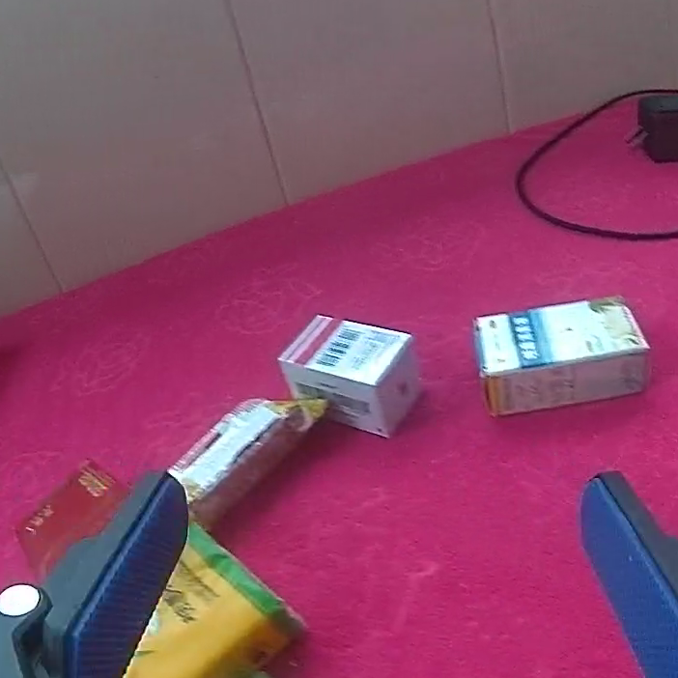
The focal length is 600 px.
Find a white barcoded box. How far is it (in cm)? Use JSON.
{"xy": [354, 365], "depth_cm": 23.8}
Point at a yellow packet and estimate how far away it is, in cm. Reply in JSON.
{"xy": [215, 627], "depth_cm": 16.0}
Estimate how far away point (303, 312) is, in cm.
33.4
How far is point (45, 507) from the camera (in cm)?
21.1
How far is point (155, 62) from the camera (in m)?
0.369
